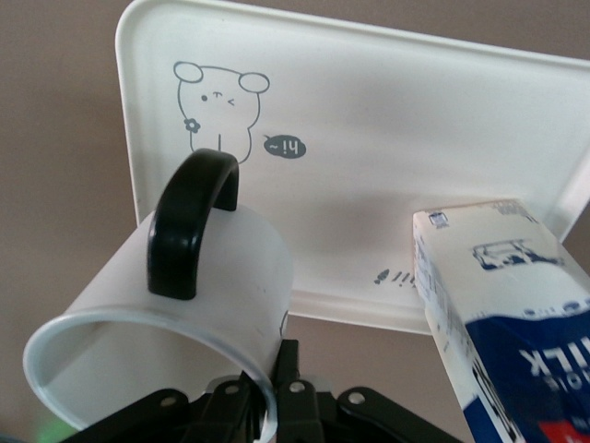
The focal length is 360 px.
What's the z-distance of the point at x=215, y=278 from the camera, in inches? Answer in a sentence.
The distance from the camera to the point at x=215, y=278 is 5.0 inches.

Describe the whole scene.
A dark gripper is at the bottom of the view, next to a tilted white mug with a black handle. Behind it is a white tray printed with a simple cartoon animal and a speech bubble, lying on a brownish surface. A blue and white milk carton is on the right, partly out of view.

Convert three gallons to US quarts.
12 quarts

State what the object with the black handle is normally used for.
It is a mug, normally used for holding drinks.

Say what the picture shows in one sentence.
The picture shows a white mug at a robotic gripper, with a white cartoon-printed tray and a milk carton nearby.

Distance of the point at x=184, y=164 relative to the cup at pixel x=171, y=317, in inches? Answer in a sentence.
The segment joining the cup at pixel x=171, y=317 and the point at x=184, y=164 has a length of 1.9 inches.

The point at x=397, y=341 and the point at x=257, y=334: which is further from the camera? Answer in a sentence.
Of the point at x=397, y=341 and the point at x=257, y=334, the one farther from the camera is the point at x=397, y=341.

